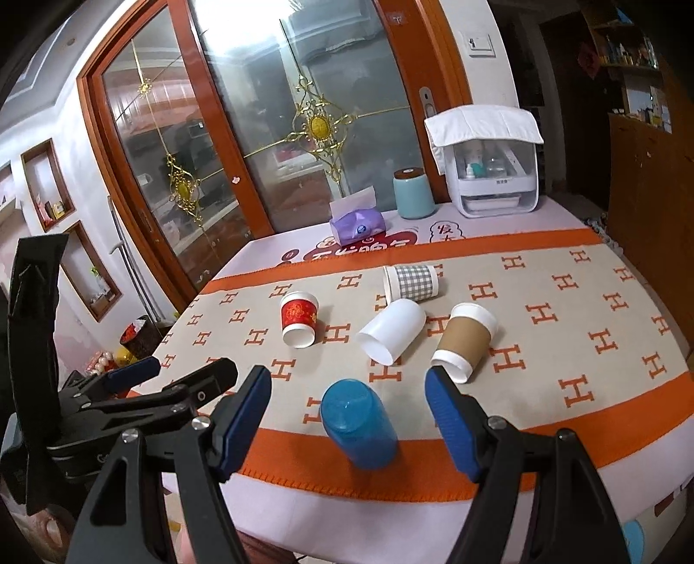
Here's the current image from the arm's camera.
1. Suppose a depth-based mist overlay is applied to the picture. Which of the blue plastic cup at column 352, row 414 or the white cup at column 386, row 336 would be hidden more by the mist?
the white cup
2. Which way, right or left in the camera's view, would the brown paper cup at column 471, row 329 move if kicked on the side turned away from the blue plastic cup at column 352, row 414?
left
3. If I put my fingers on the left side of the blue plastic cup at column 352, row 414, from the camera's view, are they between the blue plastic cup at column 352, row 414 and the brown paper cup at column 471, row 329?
no
